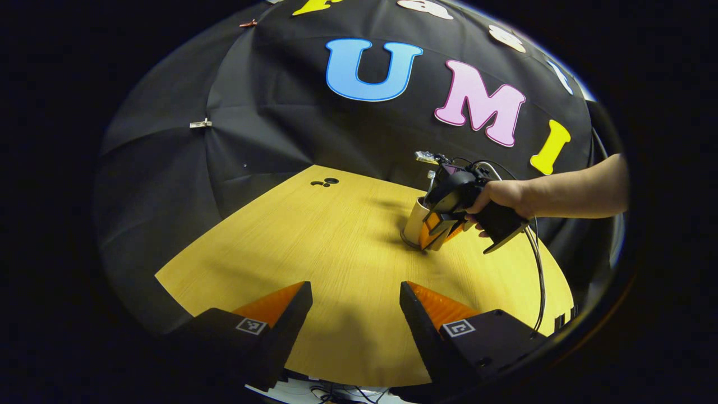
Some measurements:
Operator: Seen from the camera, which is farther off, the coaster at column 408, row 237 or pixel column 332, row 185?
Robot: Pixel column 332, row 185
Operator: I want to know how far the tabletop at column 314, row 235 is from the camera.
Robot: Approx. 0.358 m
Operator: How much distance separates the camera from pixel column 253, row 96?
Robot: Approx. 0.498 m
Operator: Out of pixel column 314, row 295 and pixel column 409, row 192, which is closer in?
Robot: Pixel column 314, row 295
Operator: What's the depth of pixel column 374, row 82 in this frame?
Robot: Approx. 0.457 m
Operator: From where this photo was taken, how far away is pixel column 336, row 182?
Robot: Approx. 0.621 m
